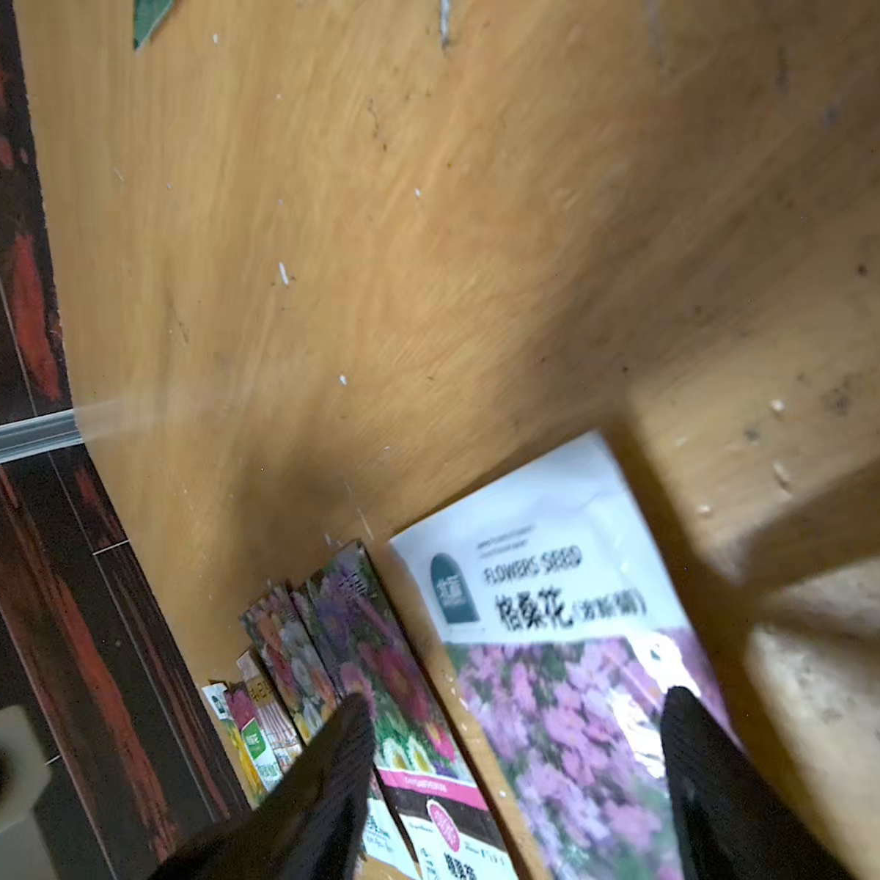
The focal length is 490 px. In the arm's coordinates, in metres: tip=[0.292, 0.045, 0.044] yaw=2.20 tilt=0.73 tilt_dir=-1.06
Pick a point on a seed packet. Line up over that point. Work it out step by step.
Seed packet: pixel (537, 570)
Spot straight below the gripper: (608, 612)
Error right in the picture ≈ -0.021 m
Error up in the picture ≈ 0.002 m
Picture right, in the arm's axes = (cos(yaw), sin(yaw)) = (cos(2.20), sin(2.20)) = (-0.589, 0.808)
Picture up, in the arm's axes = (-sin(yaw), cos(yaw)) = (-0.808, -0.589)
Move = error right × picture right + error up × picture up = -0.021 × (-0.589, 0.808) + 0.002 × (-0.808, -0.589) = (0.011, -0.018) m
Goal = tip + move = (0.292, 0.045) + (0.011, -0.018) = (0.303, 0.027) m
Length of the move = √(0.011² + (-0.018)²) = 0.021 m
Lined up before the move (within 0.02 m)? 0.021 ≥ 0.02, so no
